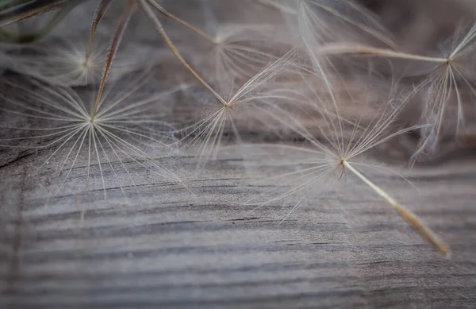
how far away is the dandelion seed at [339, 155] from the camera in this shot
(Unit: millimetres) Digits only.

80

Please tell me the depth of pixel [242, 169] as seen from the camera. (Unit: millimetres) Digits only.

76

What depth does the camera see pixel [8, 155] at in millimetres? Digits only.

73

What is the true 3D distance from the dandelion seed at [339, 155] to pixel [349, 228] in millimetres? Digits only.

10

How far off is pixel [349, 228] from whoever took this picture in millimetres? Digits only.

73

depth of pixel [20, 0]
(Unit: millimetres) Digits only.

80

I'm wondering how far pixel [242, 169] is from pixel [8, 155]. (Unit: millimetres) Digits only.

25

